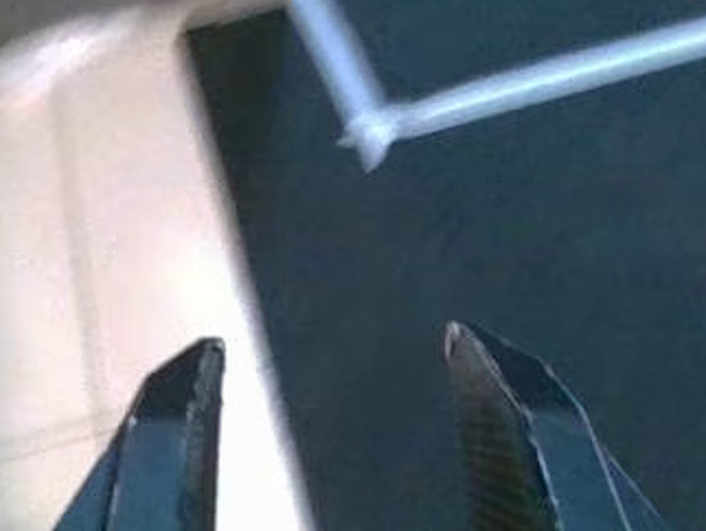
black mat (x, y)	608,229
